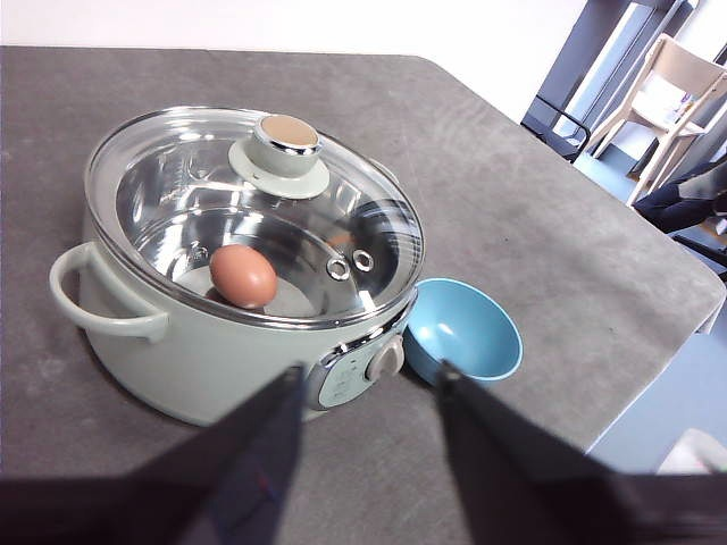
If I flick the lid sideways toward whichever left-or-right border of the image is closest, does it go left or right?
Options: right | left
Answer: left
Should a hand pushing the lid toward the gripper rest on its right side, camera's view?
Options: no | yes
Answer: no
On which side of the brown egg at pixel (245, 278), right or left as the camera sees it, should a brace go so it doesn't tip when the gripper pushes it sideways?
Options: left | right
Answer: left
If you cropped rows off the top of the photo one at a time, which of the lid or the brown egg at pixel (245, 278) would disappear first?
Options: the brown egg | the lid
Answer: the lid
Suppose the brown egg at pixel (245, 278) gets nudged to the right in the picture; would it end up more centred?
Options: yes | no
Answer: yes
